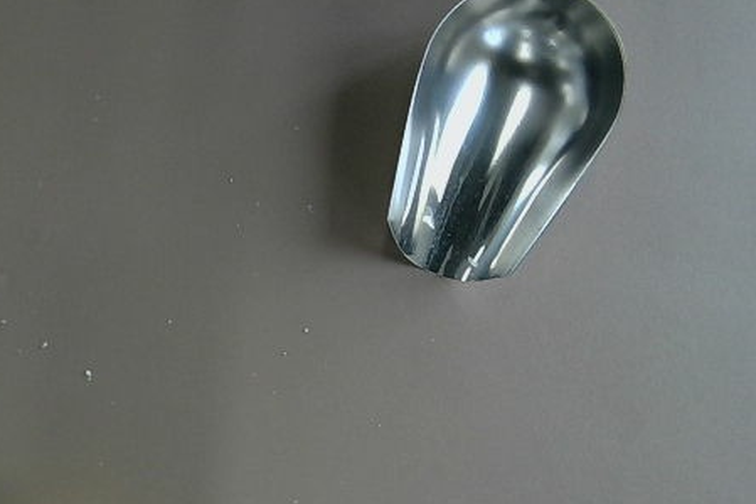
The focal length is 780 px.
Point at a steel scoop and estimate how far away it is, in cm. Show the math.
Position in the image: (519, 80)
Opposite edges: (430, 40), (621, 88)
Apparent size = sqrt((621 - 430)**2 + (88 - 40)**2) = 197 px
Real size ~ 9.4 cm
Distance from the camera = focal length * real size / apparent size = 780 * 9.4 / 197 = 37.2 cm
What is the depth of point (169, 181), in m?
0.410
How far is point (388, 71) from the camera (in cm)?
41.6
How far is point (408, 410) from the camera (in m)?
0.404
